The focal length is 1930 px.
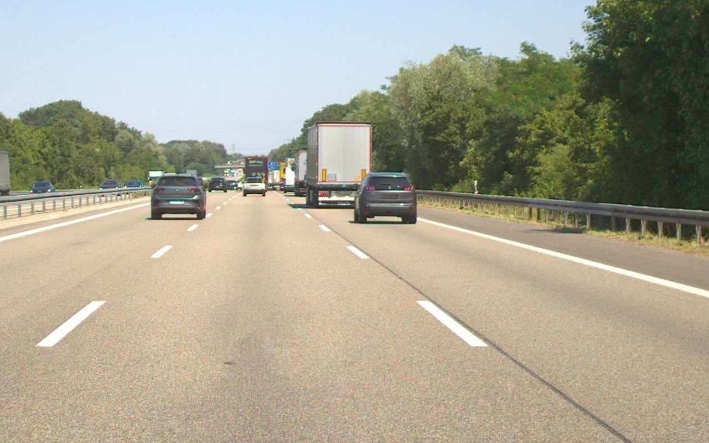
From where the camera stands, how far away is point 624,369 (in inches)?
600

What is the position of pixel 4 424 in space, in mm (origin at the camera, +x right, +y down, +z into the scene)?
(-2108, 1216, 11588)

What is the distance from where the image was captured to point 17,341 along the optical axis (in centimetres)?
1709

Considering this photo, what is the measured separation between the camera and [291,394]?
43.7ft

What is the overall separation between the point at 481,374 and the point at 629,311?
22.9 feet

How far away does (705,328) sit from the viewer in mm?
19342

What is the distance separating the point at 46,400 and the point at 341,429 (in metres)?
2.37

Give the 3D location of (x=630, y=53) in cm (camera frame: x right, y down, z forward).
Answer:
(861, -518, 6053)

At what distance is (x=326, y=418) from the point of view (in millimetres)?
11986

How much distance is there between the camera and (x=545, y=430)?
37.9ft

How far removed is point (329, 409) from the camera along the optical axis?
12.5m

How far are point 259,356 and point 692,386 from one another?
146 inches

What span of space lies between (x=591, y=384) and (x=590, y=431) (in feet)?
8.50

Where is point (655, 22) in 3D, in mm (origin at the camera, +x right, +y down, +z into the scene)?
(9053, -5941, 58379)

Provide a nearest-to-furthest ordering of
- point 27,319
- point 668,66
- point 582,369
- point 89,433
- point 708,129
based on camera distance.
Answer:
point 89,433
point 582,369
point 27,319
point 708,129
point 668,66

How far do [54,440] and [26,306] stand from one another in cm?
1064

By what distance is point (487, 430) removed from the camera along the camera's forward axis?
11533 millimetres

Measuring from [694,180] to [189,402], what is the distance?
1903 inches

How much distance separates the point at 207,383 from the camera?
13945 mm

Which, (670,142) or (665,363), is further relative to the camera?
(670,142)

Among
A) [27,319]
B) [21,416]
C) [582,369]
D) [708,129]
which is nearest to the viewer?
[21,416]

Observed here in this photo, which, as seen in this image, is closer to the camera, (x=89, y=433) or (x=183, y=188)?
(x=89, y=433)

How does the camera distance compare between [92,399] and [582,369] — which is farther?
[582,369]
